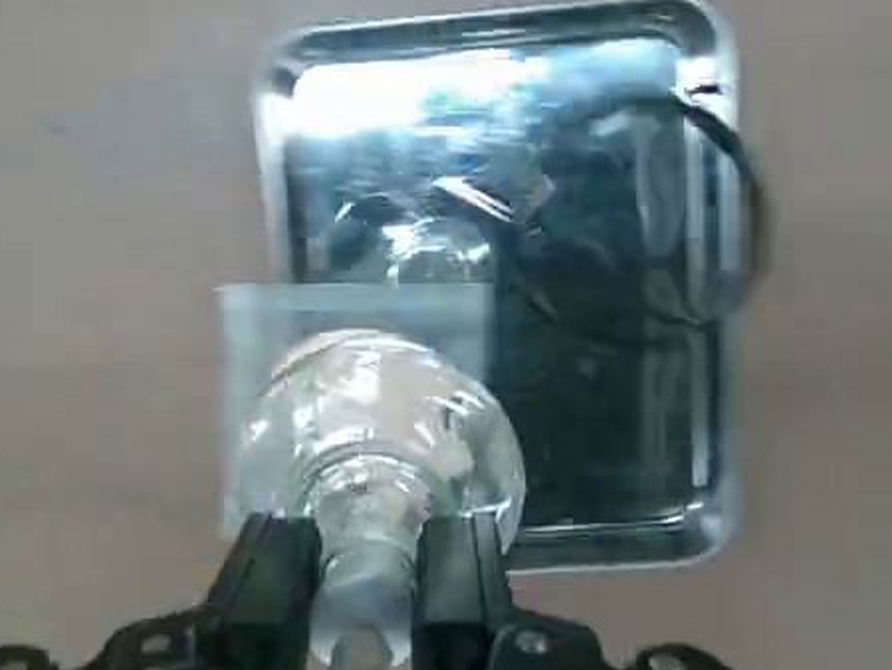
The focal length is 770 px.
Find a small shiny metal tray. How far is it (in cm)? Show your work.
Position in the image: (526, 153)
Endpoints: (493, 13), (545, 567)
Size in pixels = √((545 - 493)² + (567 - 13)²) = 556 px
Physical size ≈ 26.2 cm
Depth = focal length × physical size / size in pixels = 770 × 26.2 / 556 = 36.3 cm
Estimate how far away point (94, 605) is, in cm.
41.9
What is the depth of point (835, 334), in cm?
36.0
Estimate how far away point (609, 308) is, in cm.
36.4
